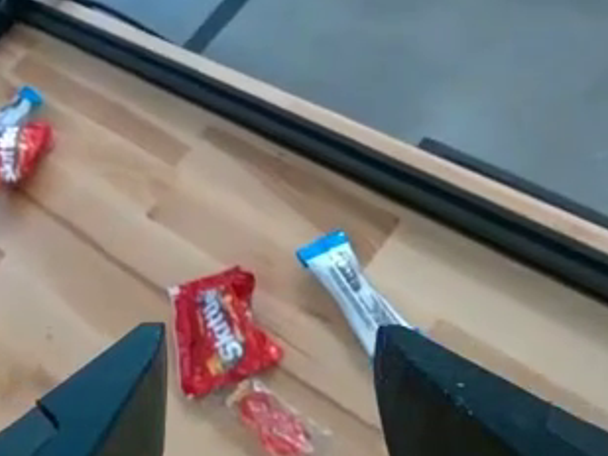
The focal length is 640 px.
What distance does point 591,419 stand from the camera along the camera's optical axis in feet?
1.122

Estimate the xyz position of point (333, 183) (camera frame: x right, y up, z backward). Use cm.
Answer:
(1.9, 3.0, -44.5)

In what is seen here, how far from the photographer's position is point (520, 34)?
1529 mm

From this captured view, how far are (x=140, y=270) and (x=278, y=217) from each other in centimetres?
10.5

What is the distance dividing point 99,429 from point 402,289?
1.124ft

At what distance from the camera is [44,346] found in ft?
1.423

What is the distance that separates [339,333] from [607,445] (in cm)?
32.6

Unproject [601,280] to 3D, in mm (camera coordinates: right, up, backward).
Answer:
(158, -29, -365)

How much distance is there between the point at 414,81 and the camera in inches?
60.14

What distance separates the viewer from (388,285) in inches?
15.77

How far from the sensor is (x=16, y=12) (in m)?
0.606

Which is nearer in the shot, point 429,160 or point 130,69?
point 429,160

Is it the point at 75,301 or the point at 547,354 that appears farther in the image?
the point at 75,301

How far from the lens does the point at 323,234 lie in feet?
1.402

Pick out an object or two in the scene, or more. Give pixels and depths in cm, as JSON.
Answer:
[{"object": "red packet", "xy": [225, 329], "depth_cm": 38.8}, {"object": "bar", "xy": [349, 285], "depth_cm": 38.7}]

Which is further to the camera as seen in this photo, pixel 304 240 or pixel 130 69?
pixel 130 69

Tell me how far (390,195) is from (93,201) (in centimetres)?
22.7

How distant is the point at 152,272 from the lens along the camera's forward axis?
1.453 ft
